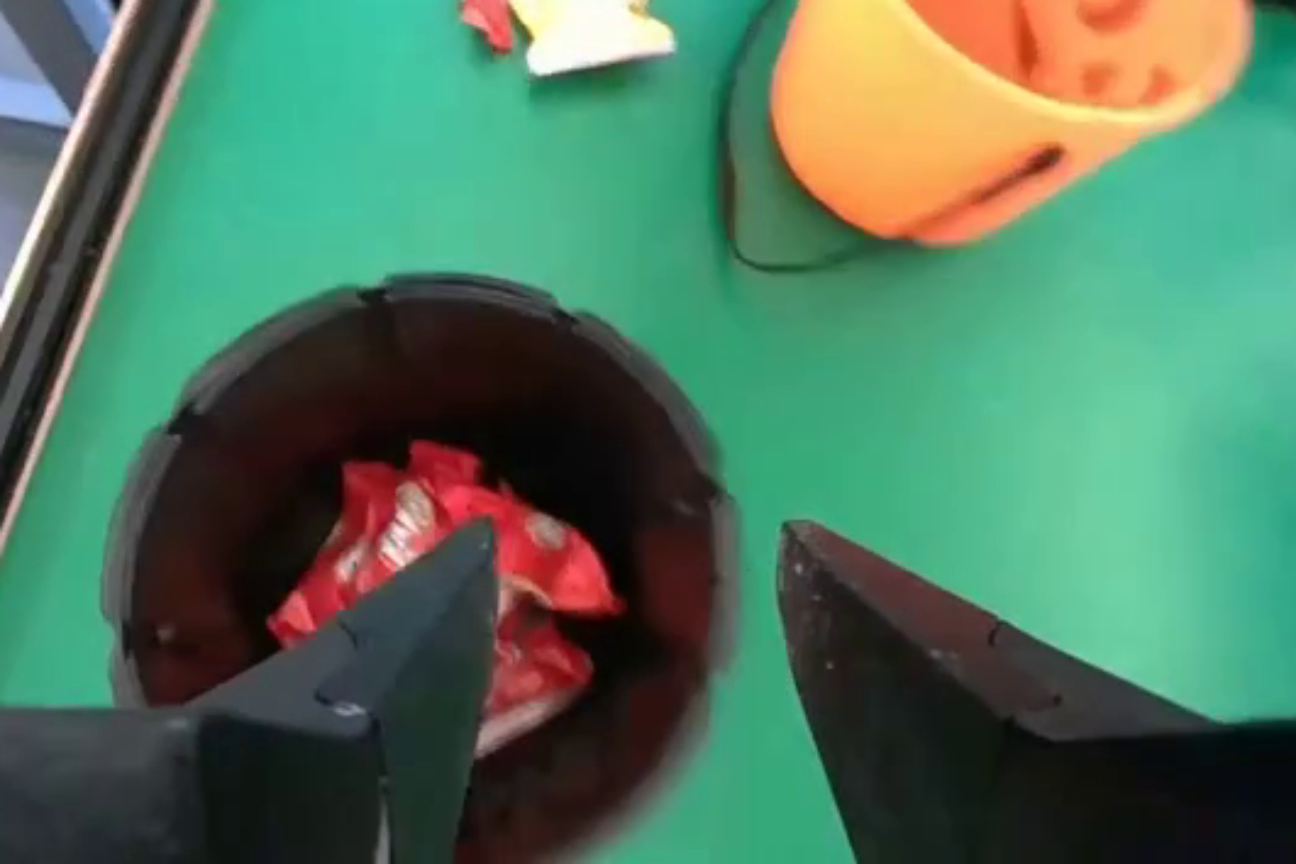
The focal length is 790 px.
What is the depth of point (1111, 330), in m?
0.433
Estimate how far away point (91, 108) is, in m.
0.384
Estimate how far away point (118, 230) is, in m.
0.380
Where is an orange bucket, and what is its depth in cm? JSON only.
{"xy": [992, 86], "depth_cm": 29.9}
